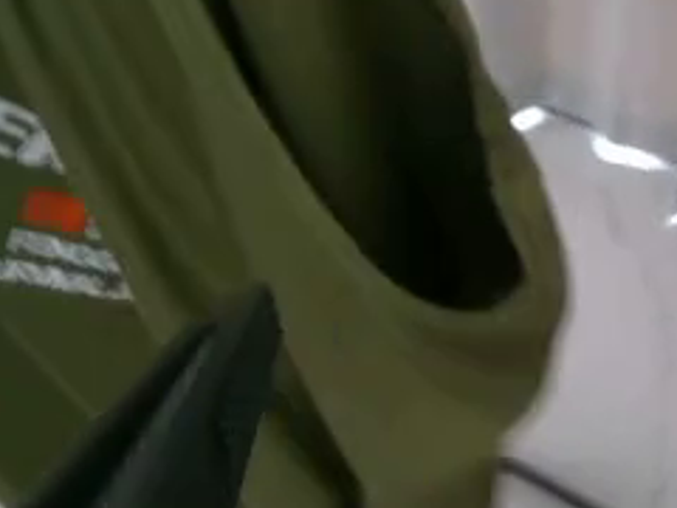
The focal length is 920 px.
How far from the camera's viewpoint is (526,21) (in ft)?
5.055

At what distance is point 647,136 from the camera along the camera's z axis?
152.2 centimetres

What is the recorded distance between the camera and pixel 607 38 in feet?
4.768

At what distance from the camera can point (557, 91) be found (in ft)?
5.353

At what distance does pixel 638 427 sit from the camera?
1225 mm
